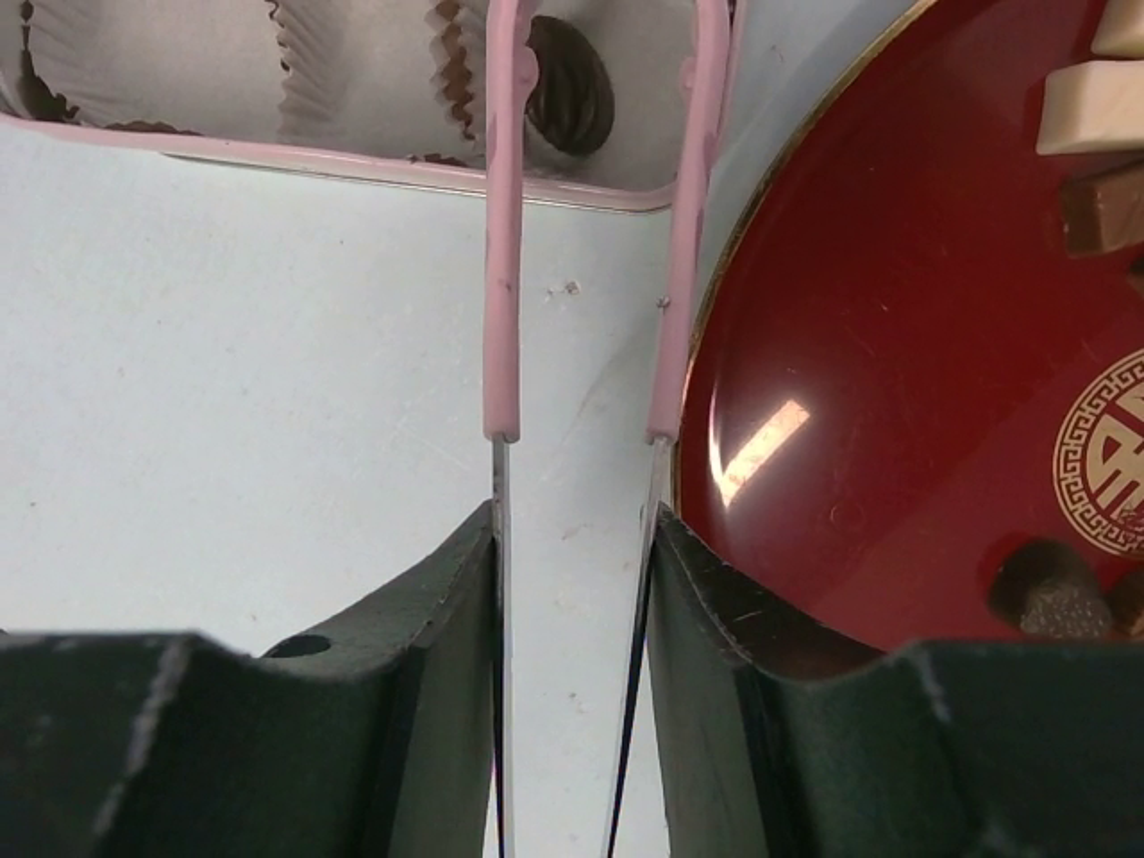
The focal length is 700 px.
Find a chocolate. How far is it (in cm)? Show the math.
Position in the image: (1101, 204)
Endpoints: (1100, 173), (1110, 251)
Size in pixels = √((1110 - 1100)² + (251 - 173)²) = 79 px
True size ≈ 2.0 cm
Depth = focal length · true size / size in pixels = 700 · 2.0 / 79 = 17.7 cm
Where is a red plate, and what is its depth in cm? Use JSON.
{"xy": [916, 394], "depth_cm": 20.9}
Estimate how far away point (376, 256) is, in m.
0.219
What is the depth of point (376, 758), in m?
0.057
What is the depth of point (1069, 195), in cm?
18.8
